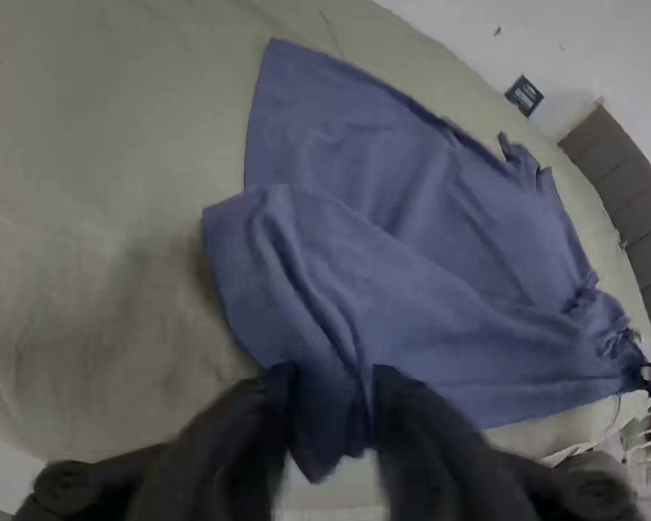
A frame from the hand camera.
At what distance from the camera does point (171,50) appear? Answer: roughly 0.20 m
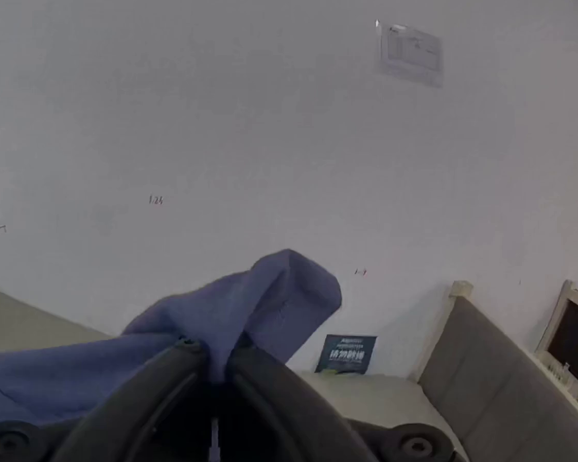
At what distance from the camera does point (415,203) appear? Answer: roughly 0.83 m
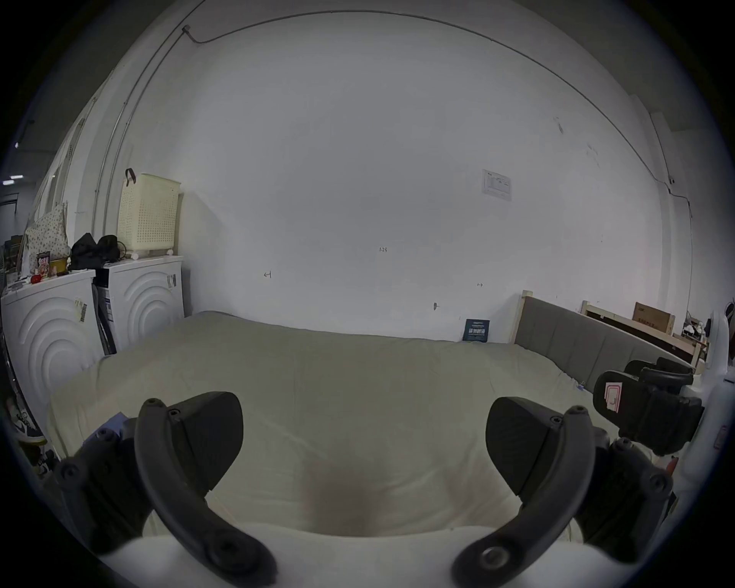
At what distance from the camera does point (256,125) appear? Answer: roughly 0.97 m
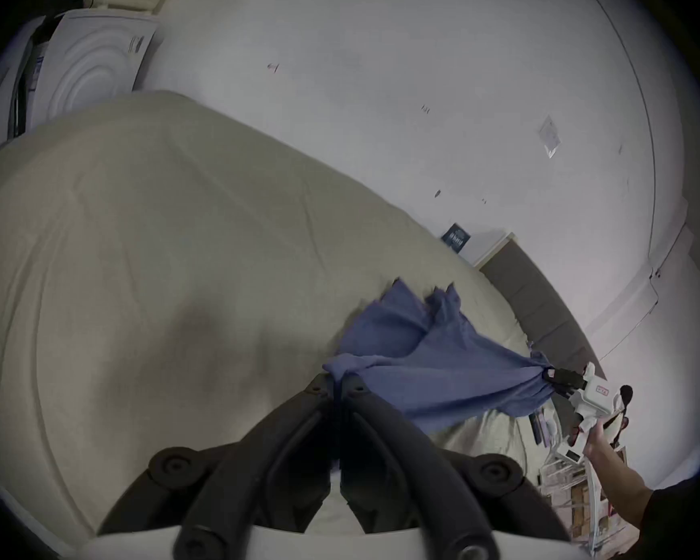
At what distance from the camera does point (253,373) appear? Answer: roughly 0.18 m
